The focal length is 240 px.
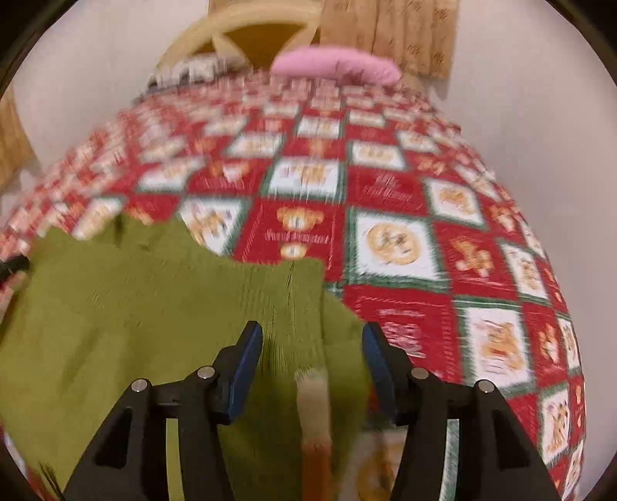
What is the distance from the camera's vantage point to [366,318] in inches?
6.53

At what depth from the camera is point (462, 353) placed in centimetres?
14.6

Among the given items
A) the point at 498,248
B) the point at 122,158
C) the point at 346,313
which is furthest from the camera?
the point at 122,158

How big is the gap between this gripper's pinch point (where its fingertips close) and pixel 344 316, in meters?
0.037

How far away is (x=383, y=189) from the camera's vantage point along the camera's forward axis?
0.263m

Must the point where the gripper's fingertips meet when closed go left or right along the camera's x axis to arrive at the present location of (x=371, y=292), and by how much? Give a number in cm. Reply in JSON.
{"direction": "right", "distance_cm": 4.6}

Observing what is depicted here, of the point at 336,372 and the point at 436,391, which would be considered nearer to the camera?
the point at 436,391

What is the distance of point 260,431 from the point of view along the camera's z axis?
10.6 centimetres

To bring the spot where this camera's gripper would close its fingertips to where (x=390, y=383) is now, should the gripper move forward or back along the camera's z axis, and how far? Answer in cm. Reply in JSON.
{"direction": "back", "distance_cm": 5.6}

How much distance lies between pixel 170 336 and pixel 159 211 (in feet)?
0.528

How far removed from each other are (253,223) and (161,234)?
96 millimetres

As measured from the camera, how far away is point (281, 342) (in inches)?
5.55

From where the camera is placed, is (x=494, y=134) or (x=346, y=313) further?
(x=494, y=134)

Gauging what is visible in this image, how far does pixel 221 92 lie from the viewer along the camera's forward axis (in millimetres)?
629

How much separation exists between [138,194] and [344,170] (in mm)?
278

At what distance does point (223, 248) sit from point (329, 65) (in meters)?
0.936

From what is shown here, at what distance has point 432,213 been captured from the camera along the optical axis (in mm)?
241

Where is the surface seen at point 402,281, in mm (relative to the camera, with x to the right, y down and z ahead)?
(76, 13, 186)

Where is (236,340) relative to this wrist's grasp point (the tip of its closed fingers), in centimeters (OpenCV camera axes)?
(-5.0, 1.3, 1.5)

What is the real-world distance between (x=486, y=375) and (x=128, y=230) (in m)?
0.367

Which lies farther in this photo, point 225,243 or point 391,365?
point 225,243

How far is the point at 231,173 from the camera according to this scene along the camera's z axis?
268mm

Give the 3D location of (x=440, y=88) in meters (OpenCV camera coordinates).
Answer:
(0.835, -1.140, 1.035)

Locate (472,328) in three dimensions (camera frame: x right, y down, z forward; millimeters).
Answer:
(134, 52, 159)

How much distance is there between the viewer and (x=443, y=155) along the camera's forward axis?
35.5cm

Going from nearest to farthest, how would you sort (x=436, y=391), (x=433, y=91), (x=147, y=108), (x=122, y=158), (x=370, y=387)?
1. (x=436, y=391)
2. (x=370, y=387)
3. (x=122, y=158)
4. (x=147, y=108)
5. (x=433, y=91)

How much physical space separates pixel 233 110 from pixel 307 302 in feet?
1.742
